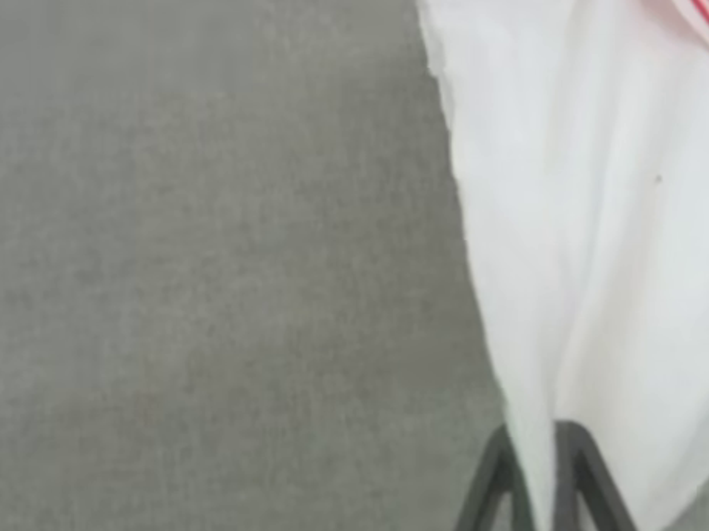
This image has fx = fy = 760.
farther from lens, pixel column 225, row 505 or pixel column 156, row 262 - Pixel column 156, row 262
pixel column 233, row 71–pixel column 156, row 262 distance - 0.08 m
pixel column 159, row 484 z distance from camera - 0.25 m
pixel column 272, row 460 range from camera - 0.24 m
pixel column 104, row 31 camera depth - 0.33 m
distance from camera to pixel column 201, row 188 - 0.29 m
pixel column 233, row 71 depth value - 0.31 m
